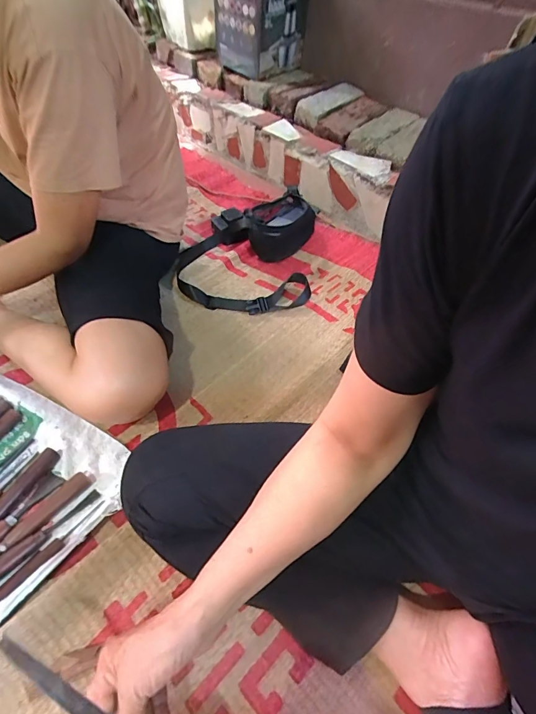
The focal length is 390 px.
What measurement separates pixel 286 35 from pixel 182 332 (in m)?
0.883

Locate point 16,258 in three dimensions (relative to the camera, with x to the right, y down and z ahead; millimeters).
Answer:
(-368, -145, 575)

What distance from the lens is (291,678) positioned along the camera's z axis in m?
0.404

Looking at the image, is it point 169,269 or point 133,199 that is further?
point 169,269

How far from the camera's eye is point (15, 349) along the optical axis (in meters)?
0.569

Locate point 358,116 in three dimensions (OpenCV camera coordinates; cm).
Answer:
(23.0, -61.1, 99.7)

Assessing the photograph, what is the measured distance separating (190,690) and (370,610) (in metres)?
0.197

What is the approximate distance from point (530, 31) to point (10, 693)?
1.191 meters

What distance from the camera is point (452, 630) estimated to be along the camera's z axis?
1.251 feet

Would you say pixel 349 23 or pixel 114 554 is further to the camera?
pixel 349 23

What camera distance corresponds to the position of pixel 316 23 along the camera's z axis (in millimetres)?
1026

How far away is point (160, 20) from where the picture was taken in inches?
45.00

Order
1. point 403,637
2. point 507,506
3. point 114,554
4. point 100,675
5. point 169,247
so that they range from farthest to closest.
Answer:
1. point 169,247
2. point 114,554
3. point 403,637
4. point 100,675
5. point 507,506

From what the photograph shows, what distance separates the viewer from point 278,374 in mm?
655

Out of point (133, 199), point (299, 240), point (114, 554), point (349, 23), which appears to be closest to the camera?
point (114, 554)

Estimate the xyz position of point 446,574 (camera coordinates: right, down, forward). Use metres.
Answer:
(0.170, 0.207, 0.374)

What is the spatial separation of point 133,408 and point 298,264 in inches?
19.54

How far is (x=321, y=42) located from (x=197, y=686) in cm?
135.8

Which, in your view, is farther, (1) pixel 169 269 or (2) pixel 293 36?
(2) pixel 293 36

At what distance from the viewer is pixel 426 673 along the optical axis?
1.224 ft

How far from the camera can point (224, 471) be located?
40.7 cm

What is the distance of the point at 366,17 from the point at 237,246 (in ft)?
2.184

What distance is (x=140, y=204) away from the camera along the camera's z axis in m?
0.656
